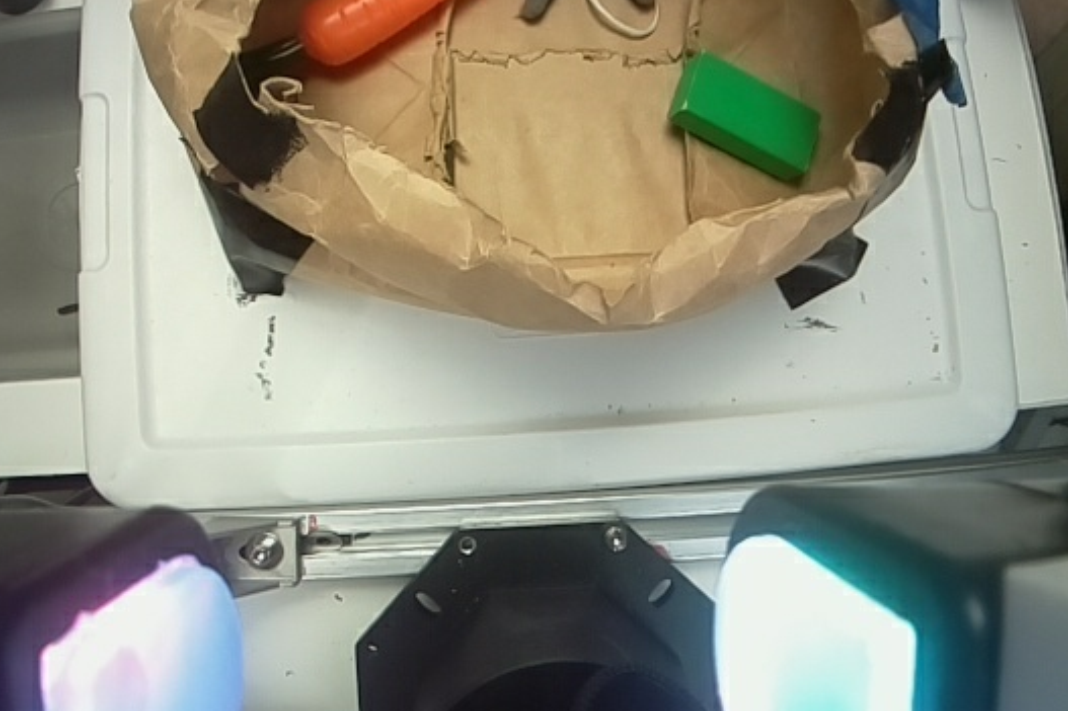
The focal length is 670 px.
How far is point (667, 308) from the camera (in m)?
0.166
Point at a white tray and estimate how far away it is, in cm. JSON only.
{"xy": [313, 396], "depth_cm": 29.1}
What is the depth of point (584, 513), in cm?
28.1
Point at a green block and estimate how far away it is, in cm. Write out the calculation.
Position in the image: (722, 106)
Opposite edges: (728, 153), (763, 84)
Size in pixels = sqrt((763 - 728)^2 + (153 - 84)^2) = 77 px
Physical size ≈ 3.2 cm
Distance = focal length * physical size / size in pixels = 670 * 3.2 / 77 = 27.8 cm
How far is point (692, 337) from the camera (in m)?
0.285
